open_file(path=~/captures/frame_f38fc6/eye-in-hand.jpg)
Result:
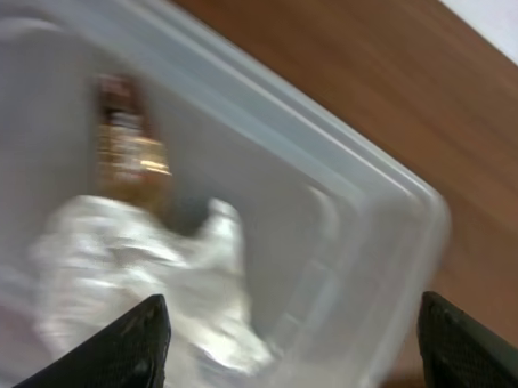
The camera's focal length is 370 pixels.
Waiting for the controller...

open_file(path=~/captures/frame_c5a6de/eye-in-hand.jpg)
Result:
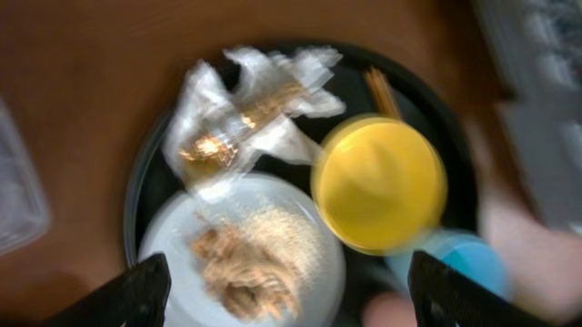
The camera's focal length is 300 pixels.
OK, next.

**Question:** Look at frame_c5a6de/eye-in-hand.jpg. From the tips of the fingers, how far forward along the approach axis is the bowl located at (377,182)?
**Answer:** About 20 cm.

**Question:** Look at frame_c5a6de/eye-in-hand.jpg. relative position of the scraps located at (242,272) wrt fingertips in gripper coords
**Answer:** Left 5 cm, down 14 cm and forward 13 cm.

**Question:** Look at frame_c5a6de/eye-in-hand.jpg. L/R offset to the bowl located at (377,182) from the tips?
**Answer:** Right 9 cm.

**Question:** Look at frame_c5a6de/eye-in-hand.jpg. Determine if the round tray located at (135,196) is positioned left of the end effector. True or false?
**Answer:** True.

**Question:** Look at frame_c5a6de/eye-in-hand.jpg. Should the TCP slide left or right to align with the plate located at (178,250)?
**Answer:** Left.

